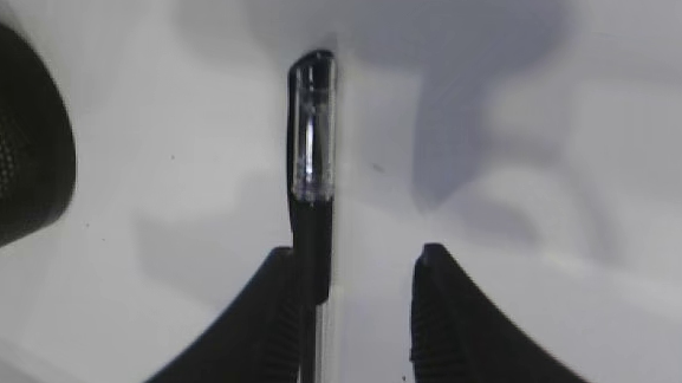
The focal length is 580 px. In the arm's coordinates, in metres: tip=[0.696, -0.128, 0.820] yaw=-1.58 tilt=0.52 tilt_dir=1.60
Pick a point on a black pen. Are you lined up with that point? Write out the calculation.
Black pen: at (311, 130)
Spot straight below the gripper: (405, 200)
Offset right in the picture ≈ -0.023 m
Offset up in the picture ≈ 0.017 m
Picture right, in the arm's axes = (cos(yaw), sin(yaw)) = (cos(-1.58), sin(-1.58)) = (-0.009, -1.000)
Picture up, in the arm's axes = (-sin(yaw), cos(yaw)) = (1.000, -0.009)
Move = offset right × picture right + offset up × picture up = -0.023 × (-0.009, -1.000) + 0.017 × (1.000, -0.009) = (0.017, 0.023) m
Target = tip + move = (0.696, -0.128) + (0.017, 0.023) = (0.713, -0.105) m
Distance to move = √(0.017² + 0.023²) = 0.029 m
Lined up (within 0.02 m)? 0.029 ≥ 0.02, so no
